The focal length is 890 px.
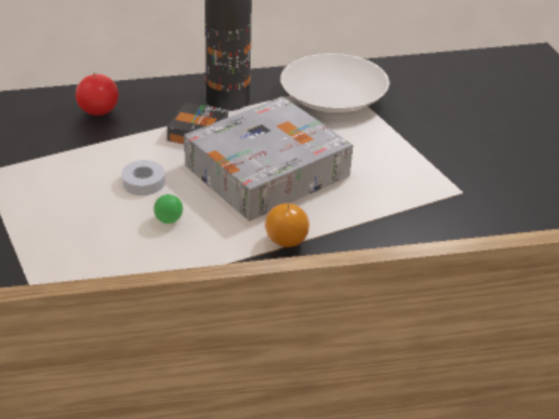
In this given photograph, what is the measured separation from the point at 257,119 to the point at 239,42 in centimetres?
14.3

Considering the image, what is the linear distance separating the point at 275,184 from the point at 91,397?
1.482 ft

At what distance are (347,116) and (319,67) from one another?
0.14 metres

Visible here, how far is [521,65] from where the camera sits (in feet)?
5.50

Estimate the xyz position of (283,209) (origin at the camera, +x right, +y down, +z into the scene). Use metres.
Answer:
(0.006, 0.000, 1.228)

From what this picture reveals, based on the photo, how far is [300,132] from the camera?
54.09 inches

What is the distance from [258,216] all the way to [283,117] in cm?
18.9

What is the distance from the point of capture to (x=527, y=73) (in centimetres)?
165.7

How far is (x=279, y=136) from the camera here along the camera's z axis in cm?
136.3

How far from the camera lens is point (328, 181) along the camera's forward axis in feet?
4.47

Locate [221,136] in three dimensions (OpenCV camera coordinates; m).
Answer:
(-0.088, -0.110, 1.358)

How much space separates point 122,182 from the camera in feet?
4.42

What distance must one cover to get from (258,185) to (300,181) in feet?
0.26

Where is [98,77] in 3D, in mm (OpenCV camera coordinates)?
(-301, -221, 1476)

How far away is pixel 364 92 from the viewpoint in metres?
1.57

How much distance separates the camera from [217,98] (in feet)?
4.97

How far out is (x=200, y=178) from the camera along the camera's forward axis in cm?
136.7
